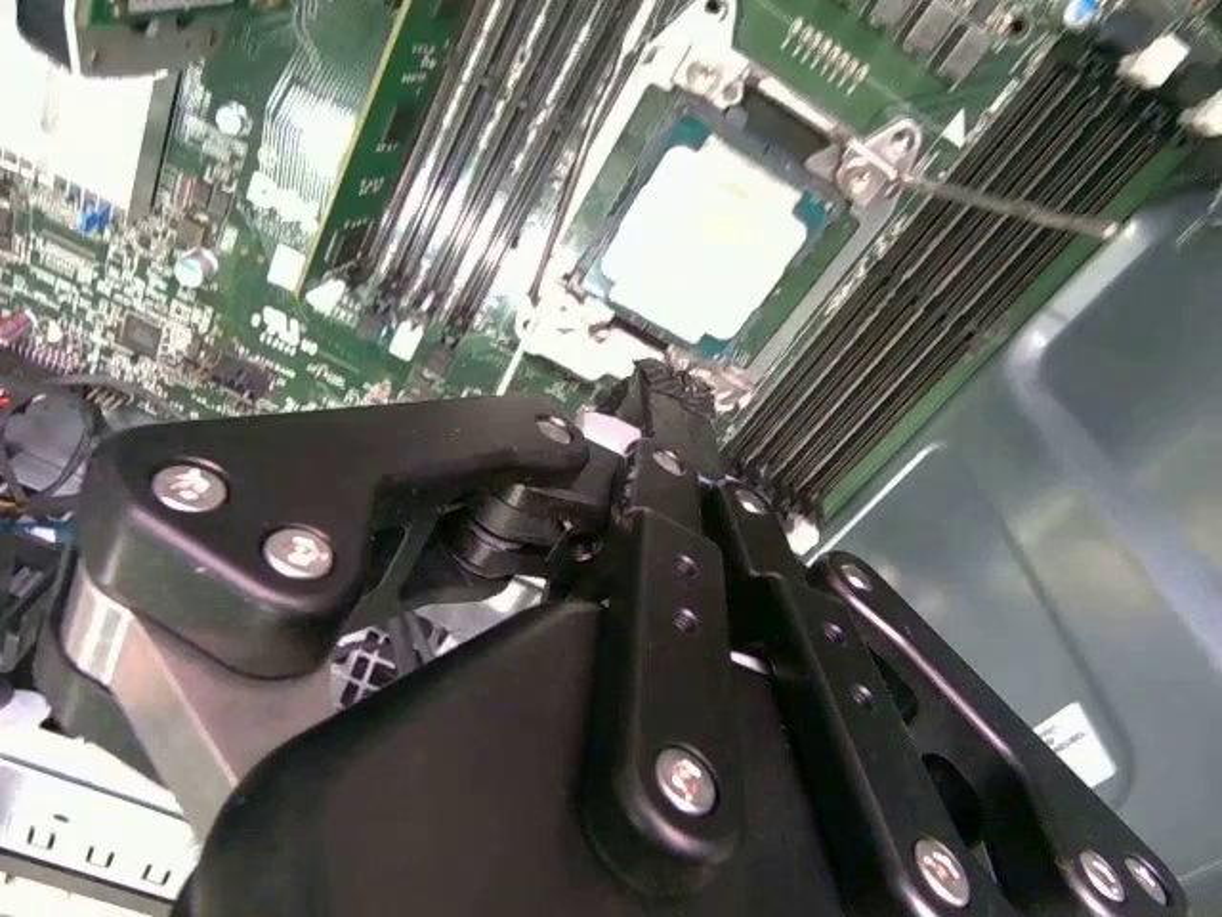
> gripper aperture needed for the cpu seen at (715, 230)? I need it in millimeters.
Roughly 43mm.
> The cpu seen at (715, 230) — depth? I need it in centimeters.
Around 19.5cm.
